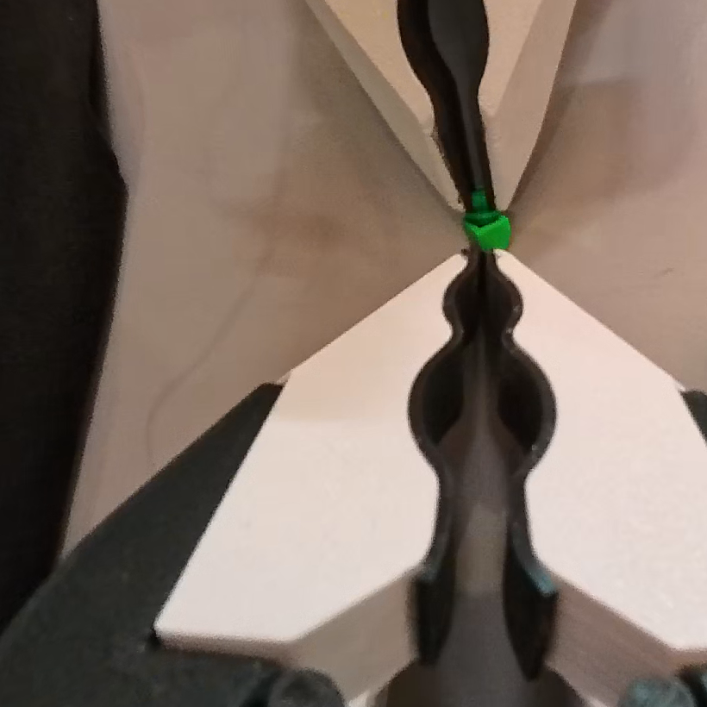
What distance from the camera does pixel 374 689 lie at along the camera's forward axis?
7.6 centimetres

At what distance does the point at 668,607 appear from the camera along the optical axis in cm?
6.3

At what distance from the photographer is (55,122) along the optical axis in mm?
211

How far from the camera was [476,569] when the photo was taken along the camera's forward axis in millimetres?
142

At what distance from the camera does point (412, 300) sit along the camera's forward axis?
112mm

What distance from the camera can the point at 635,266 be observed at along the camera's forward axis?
0.443 feet

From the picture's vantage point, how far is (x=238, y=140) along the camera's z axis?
0.198 meters
